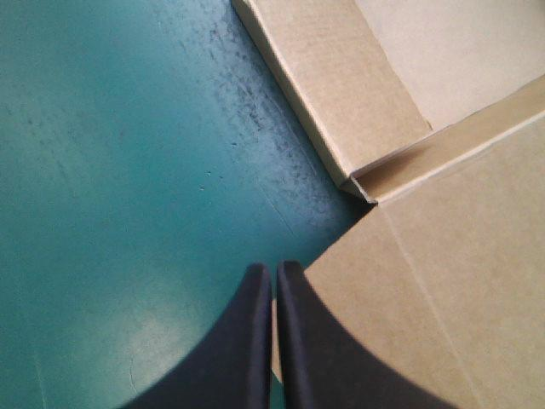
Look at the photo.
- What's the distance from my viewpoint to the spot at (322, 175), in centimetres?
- ~33 centimetres.
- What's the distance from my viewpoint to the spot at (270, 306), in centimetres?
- ~10 centimetres.
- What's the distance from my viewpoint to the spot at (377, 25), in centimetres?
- ~34 centimetres.
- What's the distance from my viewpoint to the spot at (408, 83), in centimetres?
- ~33 centimetres.
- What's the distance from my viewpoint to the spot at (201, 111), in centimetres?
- ~34 centimetres.
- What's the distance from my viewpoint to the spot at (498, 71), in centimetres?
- ~33 centimetres.
